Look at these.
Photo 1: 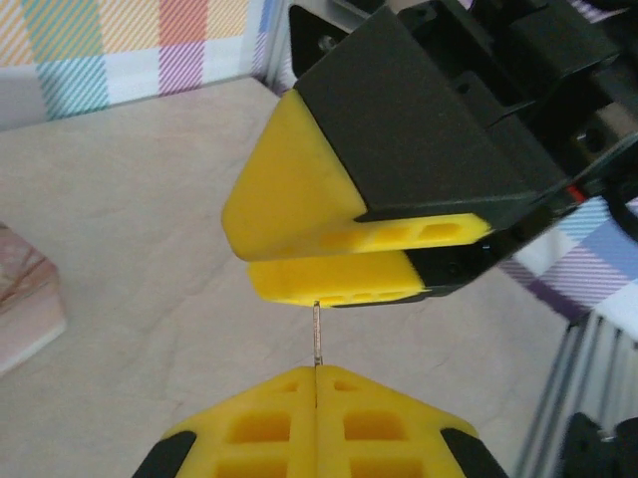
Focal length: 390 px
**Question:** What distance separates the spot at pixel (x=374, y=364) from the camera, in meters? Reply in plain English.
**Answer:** Approximately 0.437 meters.

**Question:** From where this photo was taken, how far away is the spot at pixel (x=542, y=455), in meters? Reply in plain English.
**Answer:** Maybe 0.425 meters.

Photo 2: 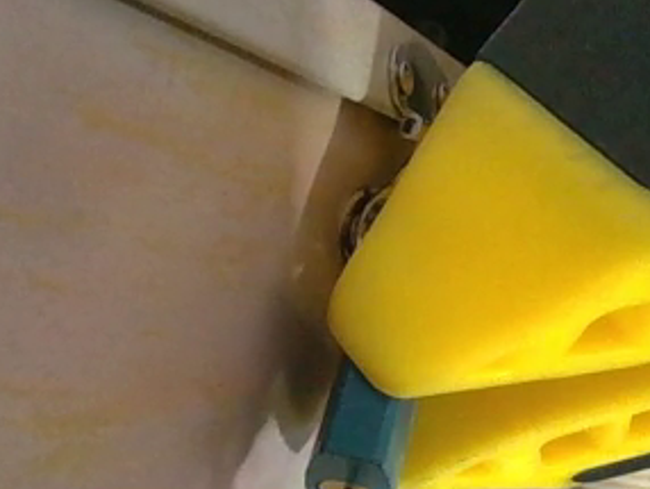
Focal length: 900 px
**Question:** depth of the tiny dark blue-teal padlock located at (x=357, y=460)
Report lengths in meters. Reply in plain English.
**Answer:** Around 0.100 meters.

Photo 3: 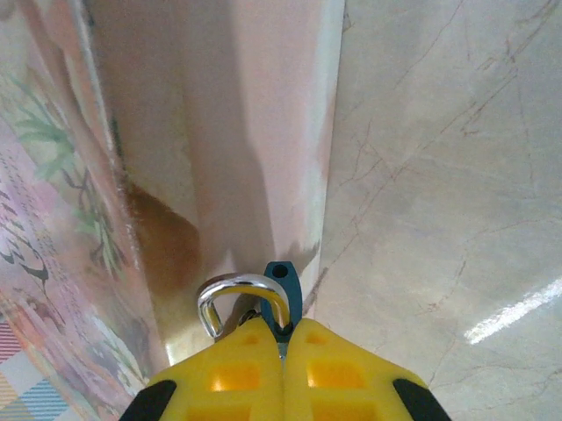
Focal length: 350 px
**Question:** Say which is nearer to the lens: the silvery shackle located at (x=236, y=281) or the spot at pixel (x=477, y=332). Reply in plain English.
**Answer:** The silvery shackle located at (x=236, y=281) is the nearer one.

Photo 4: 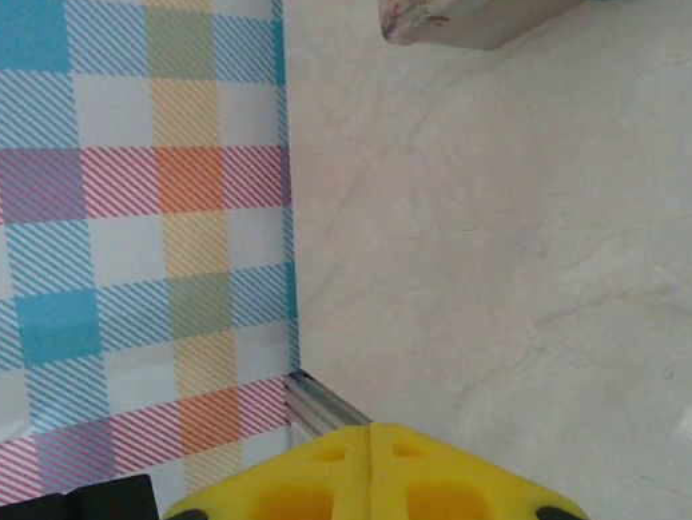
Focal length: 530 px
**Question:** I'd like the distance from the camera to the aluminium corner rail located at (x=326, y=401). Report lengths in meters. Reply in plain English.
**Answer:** Roughly 0.694 meters.

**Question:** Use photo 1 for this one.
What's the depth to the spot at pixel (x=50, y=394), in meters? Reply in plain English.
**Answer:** It's about 0.325 meters away.

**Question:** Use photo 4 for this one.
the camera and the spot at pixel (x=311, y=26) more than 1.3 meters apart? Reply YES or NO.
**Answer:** NO

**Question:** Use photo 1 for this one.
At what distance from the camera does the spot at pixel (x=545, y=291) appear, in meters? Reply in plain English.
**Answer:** Somewhere near 0.656 meters.

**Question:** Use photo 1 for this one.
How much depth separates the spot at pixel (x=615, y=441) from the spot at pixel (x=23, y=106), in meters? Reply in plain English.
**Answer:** Around 0.069 meters, I think.

